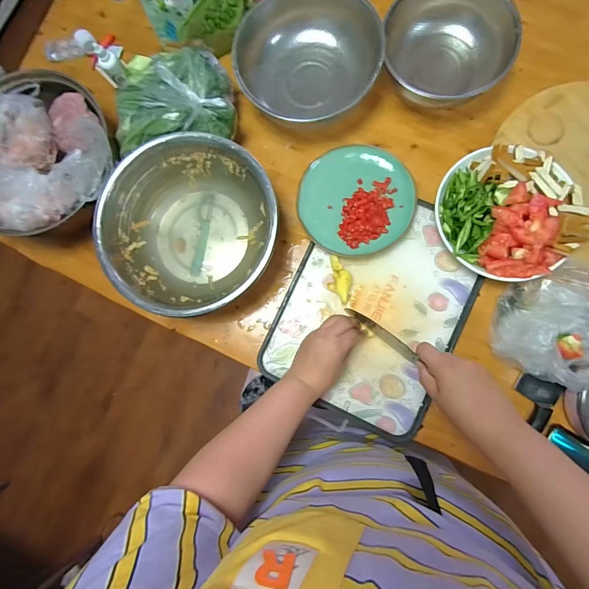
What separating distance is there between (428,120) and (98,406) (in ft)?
4.993

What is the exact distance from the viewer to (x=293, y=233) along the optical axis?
0.655 meters

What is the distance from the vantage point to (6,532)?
1285mm

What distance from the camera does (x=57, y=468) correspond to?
137.6 cm

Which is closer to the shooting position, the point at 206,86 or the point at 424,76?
the point at 206,86

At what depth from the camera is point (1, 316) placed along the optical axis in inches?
59.86

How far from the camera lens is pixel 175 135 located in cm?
56.1

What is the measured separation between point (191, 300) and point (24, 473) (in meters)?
1.364

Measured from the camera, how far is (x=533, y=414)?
0.561 m

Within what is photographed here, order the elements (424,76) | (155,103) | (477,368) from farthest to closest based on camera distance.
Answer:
(424,76) → (155,103) → (477,368)

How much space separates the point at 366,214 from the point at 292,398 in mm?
316

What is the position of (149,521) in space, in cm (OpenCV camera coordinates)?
(-13.0, 20.2, 31.4)

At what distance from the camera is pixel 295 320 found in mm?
608

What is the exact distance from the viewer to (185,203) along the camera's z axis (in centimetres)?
63.2

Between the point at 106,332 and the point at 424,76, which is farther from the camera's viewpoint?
the point at 106,332

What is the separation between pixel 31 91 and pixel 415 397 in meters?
0.851

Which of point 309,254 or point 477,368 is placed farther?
point 309,254

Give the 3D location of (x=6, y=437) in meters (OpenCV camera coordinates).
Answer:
(-1.289, 0.639, 1.574)

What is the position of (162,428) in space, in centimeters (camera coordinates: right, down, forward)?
(-54.0, 54.6, 143.8)

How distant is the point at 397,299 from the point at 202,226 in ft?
1.195

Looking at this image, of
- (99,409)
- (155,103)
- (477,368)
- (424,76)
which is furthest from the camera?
(99,409)

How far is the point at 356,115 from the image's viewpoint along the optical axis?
0.654m

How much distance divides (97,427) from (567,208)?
1643 millimetres
